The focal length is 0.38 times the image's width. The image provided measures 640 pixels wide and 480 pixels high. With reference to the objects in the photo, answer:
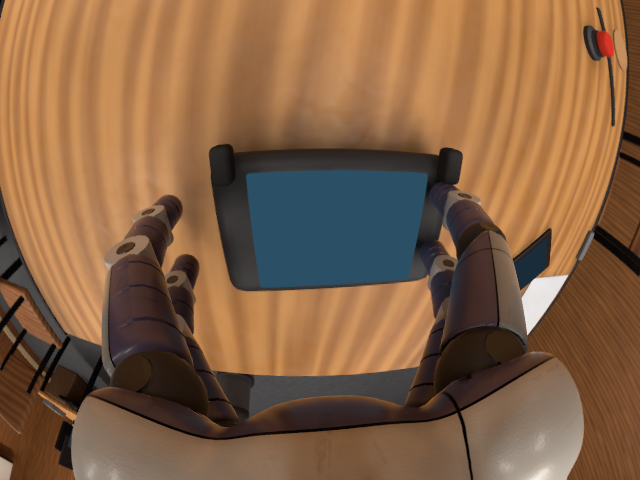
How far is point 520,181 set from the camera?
258 millimetres

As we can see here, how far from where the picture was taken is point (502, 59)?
17.4 cm

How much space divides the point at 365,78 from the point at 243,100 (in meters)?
0.115

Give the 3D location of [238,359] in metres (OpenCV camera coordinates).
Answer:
(-0.145, 0.212, 0.384)

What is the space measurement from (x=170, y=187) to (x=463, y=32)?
0.359 meters

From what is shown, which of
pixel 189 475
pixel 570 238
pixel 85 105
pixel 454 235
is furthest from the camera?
pixel 570 238

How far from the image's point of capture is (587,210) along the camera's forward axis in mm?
301

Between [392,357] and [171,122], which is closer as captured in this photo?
[171,122]

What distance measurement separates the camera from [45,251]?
9.23 inches

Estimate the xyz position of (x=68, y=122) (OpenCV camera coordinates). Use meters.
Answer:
(-0.305, -0.142, 0.158)

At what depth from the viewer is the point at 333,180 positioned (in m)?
0.185

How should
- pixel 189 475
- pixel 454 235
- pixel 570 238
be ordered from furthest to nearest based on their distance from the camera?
pixel 570 238 → pixel 454 235 → pixel 189 475

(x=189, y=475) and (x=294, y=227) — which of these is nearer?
(x=189, y=475)

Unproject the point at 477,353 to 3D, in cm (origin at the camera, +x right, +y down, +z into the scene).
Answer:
(4.1, 2.9, 4.9)

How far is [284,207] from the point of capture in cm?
19.2

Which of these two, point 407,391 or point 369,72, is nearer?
point 369,72

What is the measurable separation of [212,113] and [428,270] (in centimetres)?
24.3

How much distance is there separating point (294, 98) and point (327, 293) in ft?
0.771

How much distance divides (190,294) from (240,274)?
0.059m

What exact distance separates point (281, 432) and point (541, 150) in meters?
0.416

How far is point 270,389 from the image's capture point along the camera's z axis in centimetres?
186.7

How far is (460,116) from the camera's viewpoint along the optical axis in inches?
8.39

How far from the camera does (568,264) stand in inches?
14.83
